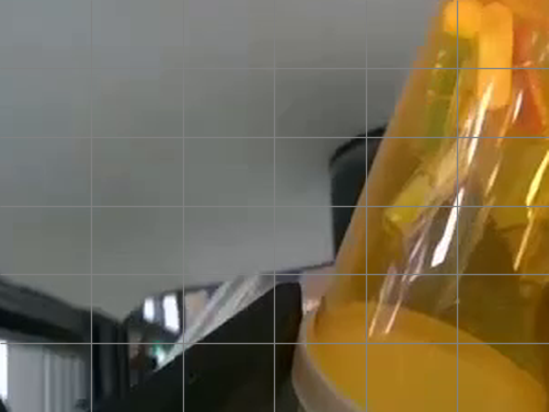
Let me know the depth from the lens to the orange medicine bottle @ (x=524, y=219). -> Roughly 0.071 m.
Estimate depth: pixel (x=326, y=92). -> Roughly 0.225 m.
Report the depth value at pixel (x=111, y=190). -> Roughly 0.278 m.
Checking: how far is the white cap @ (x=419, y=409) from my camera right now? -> Roughly 0.073 m.
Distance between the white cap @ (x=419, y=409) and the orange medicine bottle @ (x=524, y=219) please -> Roughly 0.027 m.
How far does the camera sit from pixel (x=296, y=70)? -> Roughly 0.209 m.
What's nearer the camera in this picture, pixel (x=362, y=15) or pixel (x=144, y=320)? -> Pixel (x=362, y=15).
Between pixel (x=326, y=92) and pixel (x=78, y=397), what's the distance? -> Roughly 0.363 m.
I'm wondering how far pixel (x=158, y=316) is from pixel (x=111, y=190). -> Roughly 0.262 m.
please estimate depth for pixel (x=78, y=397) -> Roughly 0.484 m.
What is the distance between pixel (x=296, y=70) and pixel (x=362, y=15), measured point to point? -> Roughly 0.034 m.
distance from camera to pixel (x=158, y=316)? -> Roughly 0.520 m.
